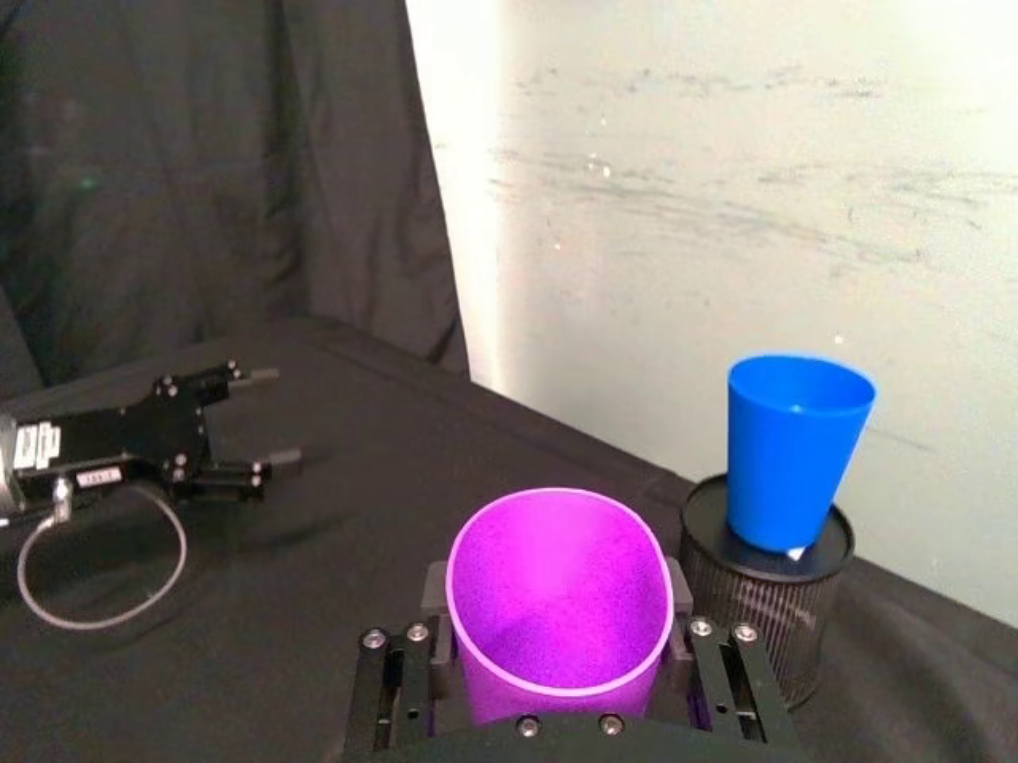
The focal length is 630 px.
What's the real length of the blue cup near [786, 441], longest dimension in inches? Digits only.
3.6
